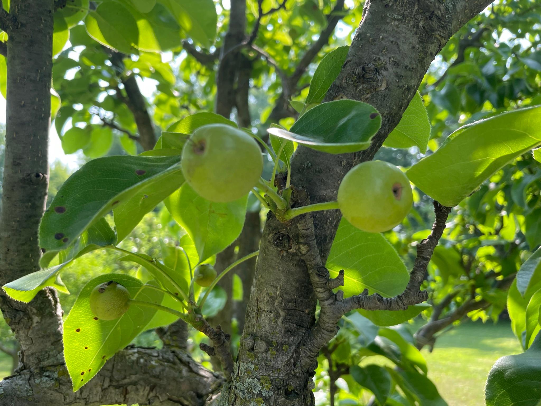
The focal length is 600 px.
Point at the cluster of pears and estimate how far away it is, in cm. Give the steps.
Location: (242, 169)
Edge pixels: (182, 153), (411, 205)
Size in pixels = √((411 − 182)² + (205 − 153)²) = 235 px
Real size ≈ 9.0 cm
Depth = focal length × real size ÷ size in pixels = 600 × 9.0 ÷ 235 = 23.0 cm
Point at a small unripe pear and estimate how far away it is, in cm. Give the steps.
Location: (222, 163)
Edge pixels: (183, 148), (260, 177)
Size in pixels = √((260 − 183)² + (177 − 148)²) = 82 px
Real size ≈ 3.1 cm
Depth = focal length × real size ÷ size in pixels = 600 × 3.1 ÷ 82 = 22.7 cm
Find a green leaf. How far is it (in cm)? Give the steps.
Location: (99, 196)
Edge pixels: (39, 235), (177, 157)
Size in pixels = √((177 − 39)² + (235 − 157)²) = 159 px
Real size ≈ 6.6 cm
Depth = focal length × real size ÷ size in pixels = 600 × 6.6 ÷ 159 = 24.9 cm
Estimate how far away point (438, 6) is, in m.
0.338
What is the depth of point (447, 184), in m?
0.275
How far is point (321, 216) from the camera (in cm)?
32.5
